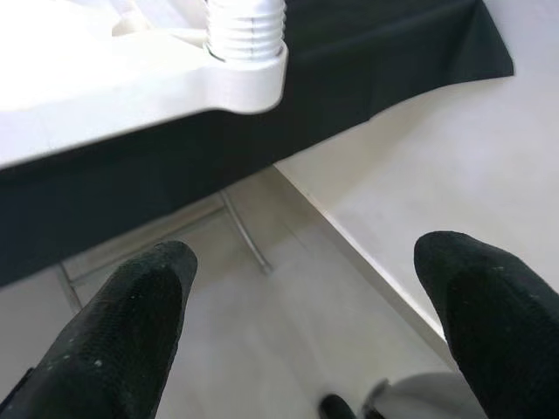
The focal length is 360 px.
<question>Please tell me the depth of the point at (236, 261) as seen from the camera. I need it in millimeters. A rough figure will do.</question>
<answer>942 mm</answer>
<question>Is the point at (332, 209) in excess of 700 mm from the lens?</question>
<answer>yep</answer>
<question>Distance from camera: which is greater, the point at (470, 285) or the point at (322, 280)?</question>
<answer>the point at (322, 280)</answer>
<question>the point at (153, 301) further than 100 mm from cam</question>
<answer>nope</answer>
<question>Say the depth of the point at (501, 399). I need it in millimeters. A rough figure will do.</question>
<answer>67 mm</answer>
<question>What's the range from the camera to the point at (355, 323)? I need it in millimeters. A rough figure will do.</question>
<answer>871 mm</answer>
